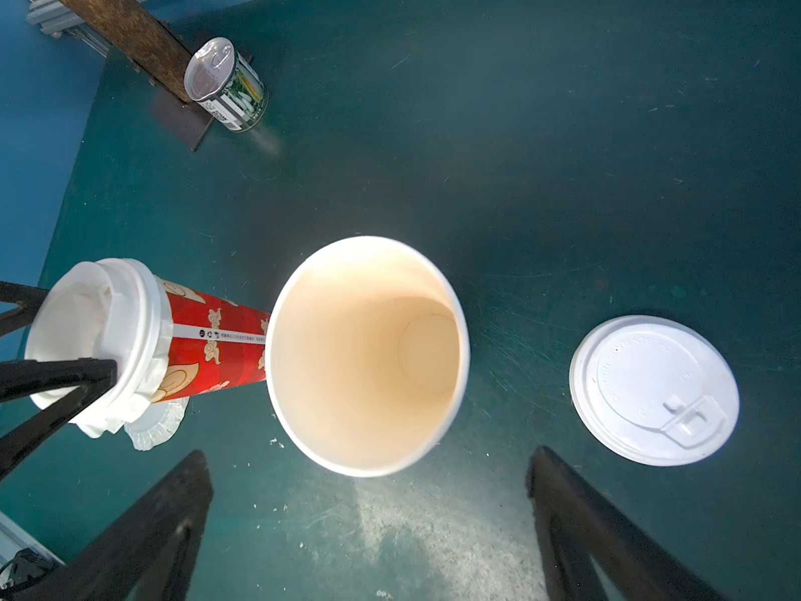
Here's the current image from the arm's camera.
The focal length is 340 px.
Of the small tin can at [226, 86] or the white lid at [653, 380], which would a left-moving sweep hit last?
the small tin can

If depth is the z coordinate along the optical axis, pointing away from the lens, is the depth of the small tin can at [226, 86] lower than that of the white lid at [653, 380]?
no

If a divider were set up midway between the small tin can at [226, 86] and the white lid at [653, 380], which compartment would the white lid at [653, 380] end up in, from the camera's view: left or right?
right

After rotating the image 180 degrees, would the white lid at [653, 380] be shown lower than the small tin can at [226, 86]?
no

